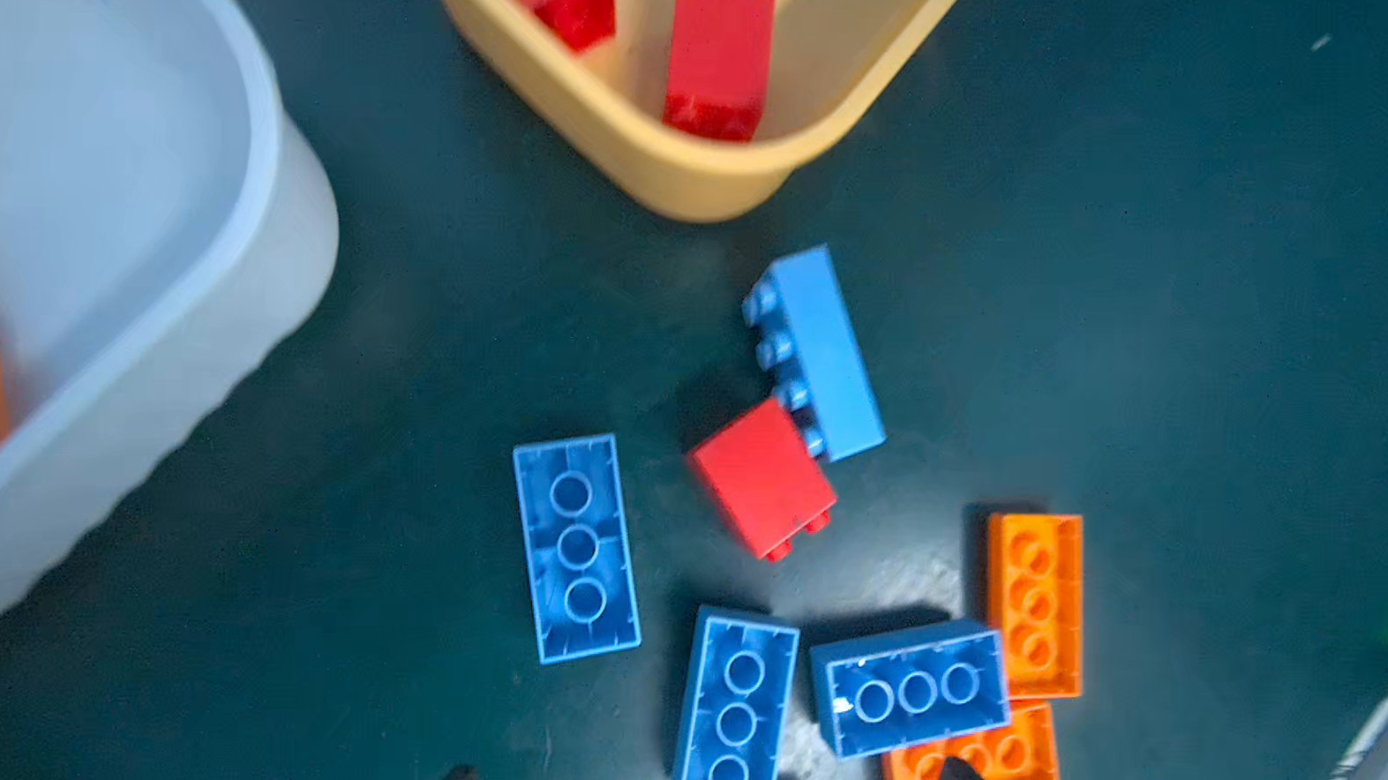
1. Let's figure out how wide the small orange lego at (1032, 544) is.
about 1.4 inches
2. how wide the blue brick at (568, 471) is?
about 1.3 inches
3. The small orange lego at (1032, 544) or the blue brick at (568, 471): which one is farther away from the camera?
the small orange lego
